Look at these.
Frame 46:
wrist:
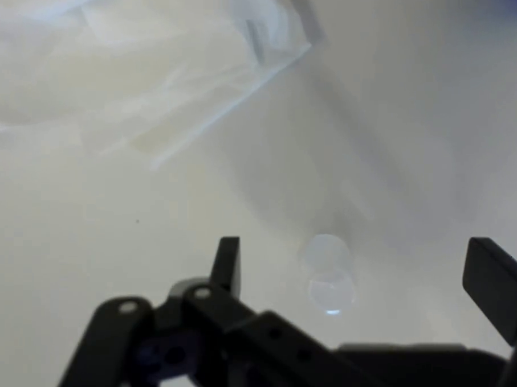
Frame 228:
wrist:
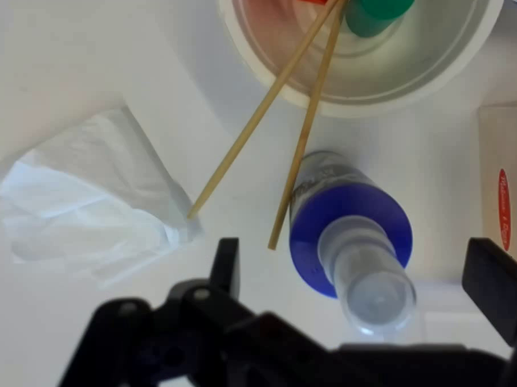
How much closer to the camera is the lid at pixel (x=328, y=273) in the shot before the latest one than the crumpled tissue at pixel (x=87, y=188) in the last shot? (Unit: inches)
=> 3.4in.
